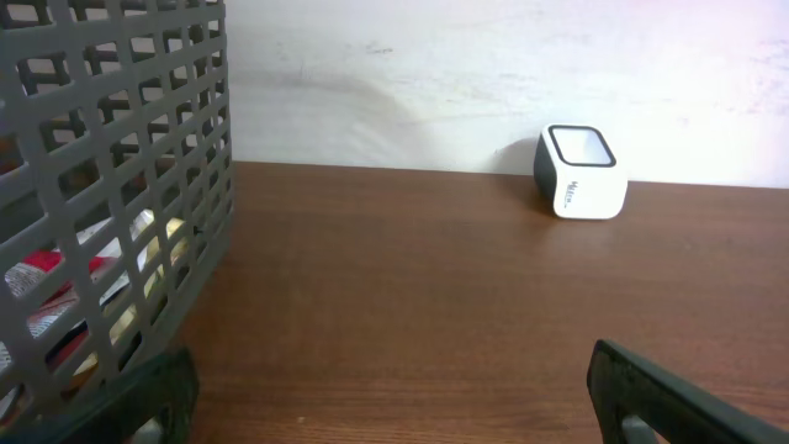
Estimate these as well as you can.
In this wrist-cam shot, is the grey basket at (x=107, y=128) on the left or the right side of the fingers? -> left
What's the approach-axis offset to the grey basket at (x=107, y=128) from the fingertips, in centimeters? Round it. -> 12
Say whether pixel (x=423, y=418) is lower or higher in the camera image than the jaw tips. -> lower
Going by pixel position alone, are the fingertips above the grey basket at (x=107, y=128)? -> no
